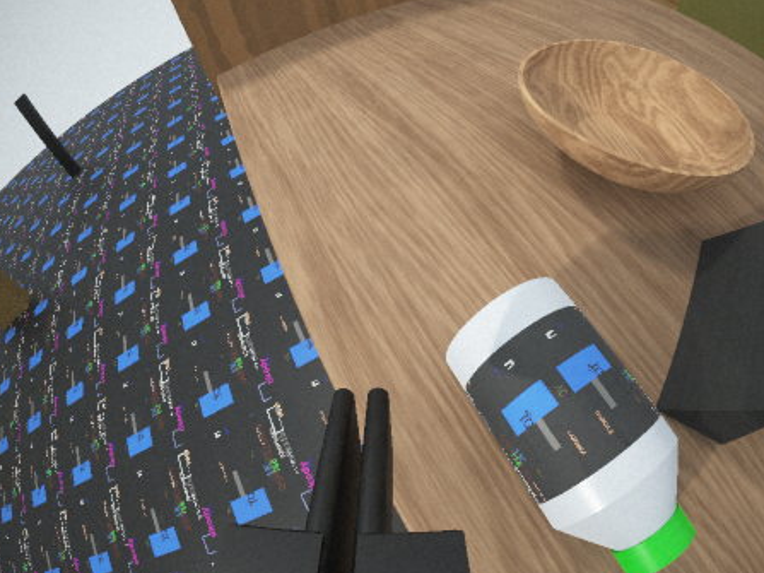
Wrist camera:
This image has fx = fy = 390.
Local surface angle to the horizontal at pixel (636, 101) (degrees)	38°
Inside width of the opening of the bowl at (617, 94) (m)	0.16 m
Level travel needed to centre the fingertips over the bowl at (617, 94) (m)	0.25 m
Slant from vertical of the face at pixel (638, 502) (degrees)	54°
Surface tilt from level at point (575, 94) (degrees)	39°
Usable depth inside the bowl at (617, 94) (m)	0.05 m
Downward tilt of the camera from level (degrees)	55°
